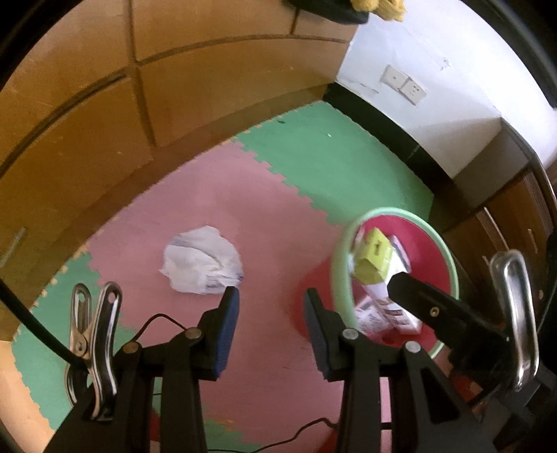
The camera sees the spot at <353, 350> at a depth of 7 cm.
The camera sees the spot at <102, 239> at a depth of 42 cm.
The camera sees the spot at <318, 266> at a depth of 49 cm.
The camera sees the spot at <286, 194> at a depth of 56 cm.
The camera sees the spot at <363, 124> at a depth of 79 cm.
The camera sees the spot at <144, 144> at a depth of 35 cm.
